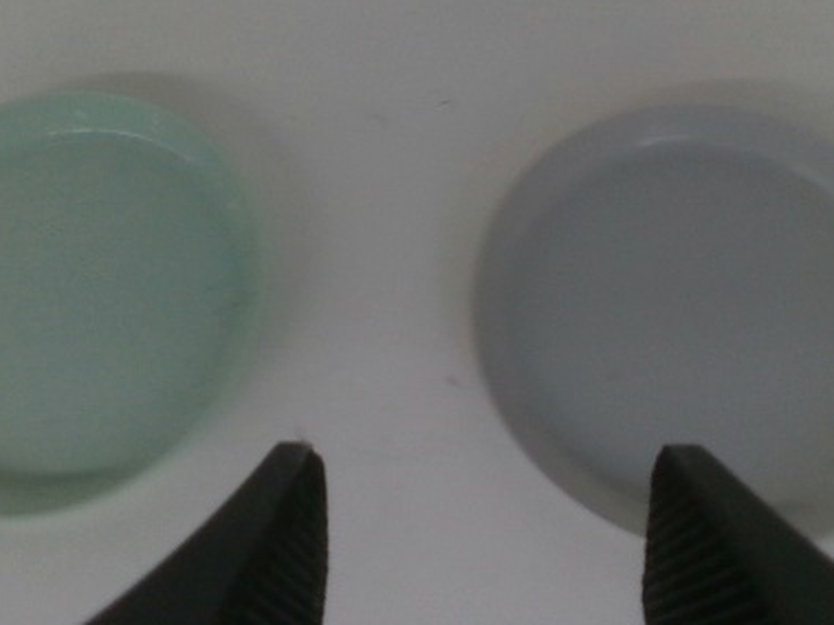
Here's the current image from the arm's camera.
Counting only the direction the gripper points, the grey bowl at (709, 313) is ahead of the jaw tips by 0.280 m.
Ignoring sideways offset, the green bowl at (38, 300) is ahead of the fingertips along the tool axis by 0.296 m.
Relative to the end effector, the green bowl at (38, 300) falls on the left.
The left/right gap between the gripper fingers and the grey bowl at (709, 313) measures 0.107 m right.
